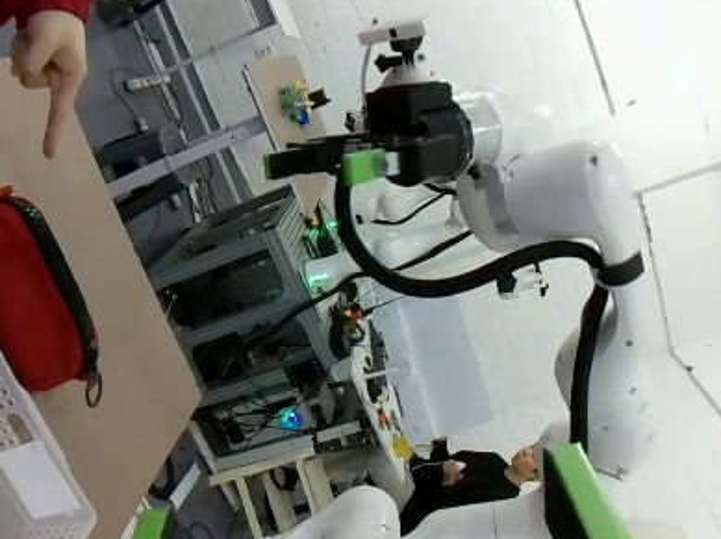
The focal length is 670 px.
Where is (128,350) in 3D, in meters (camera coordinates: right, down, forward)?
(-0.324, 0.112, 0.900)

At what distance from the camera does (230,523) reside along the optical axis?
2.851 m

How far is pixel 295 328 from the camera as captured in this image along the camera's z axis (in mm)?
2881

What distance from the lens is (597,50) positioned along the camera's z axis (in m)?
3.675

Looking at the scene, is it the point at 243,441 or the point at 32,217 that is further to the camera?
the point at 243,441

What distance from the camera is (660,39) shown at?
3595mm

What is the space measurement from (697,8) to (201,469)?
146.57 inches

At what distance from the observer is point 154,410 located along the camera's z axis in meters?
0.909

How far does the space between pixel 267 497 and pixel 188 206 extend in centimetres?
159.6

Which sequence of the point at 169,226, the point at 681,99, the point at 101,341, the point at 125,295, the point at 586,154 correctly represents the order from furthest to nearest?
the point at 681,99
the point at 169,226
the point at 125,295
the point at 101,341
the point at 586,154

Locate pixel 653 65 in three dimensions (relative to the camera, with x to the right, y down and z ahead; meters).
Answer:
(1.751, -1.230, 3.657)

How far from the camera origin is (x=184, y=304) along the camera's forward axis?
115.31 inches

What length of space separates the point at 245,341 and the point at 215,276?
321 millimetres

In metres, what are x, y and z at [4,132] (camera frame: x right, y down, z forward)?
(-0.443, -0.176, 0.752)

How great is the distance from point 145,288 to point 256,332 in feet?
6.358

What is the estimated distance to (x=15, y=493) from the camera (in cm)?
57.6

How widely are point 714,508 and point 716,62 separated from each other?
2575 millimetres

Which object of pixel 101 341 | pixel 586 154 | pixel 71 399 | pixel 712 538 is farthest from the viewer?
pixel 712 538

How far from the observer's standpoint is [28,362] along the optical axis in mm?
636

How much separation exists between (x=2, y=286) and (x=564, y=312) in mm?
3841

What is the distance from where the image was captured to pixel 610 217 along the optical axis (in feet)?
1.921

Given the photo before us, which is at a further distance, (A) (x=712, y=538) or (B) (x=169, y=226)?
(B) (x=169, y=226)
